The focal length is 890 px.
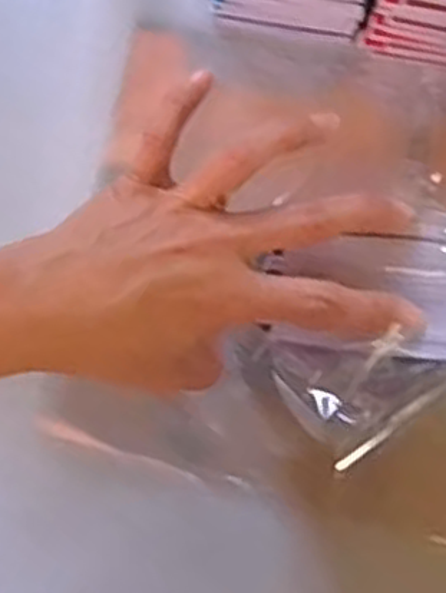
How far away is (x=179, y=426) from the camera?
50.8 cm

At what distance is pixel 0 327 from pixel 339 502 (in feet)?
0.825

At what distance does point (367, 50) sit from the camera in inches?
20.86

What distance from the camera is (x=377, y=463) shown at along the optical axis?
50.8 centimetres

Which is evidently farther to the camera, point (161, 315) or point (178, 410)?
point (178, 410)

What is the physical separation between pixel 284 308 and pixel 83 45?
28.4cm

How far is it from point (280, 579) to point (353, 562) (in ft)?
0.130

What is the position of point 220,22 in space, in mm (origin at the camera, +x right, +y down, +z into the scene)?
(-1, -167, 528)

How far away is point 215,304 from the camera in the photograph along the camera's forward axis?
1.149 ft

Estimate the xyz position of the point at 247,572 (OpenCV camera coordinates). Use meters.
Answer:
(0.012, 0.144, 0.512)

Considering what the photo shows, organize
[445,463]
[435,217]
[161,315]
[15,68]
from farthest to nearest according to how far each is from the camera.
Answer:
[15,68] → [445,463] → [435,217] → [161,315]

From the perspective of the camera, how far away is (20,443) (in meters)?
0.493

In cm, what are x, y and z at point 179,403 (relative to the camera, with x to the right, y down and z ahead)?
(-2.4, 5.7, 50.8)

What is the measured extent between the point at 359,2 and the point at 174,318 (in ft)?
0.757

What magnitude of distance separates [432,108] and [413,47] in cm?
3.7

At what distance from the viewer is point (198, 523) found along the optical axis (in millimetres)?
513

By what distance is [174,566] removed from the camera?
0.512 meters

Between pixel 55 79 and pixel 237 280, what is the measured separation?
0.270m

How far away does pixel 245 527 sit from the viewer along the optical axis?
0.513 m

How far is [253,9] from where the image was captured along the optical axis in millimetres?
510

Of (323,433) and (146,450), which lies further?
(146,450)

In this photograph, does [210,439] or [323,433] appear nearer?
[323,433]

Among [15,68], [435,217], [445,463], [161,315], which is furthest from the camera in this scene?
[15,68]
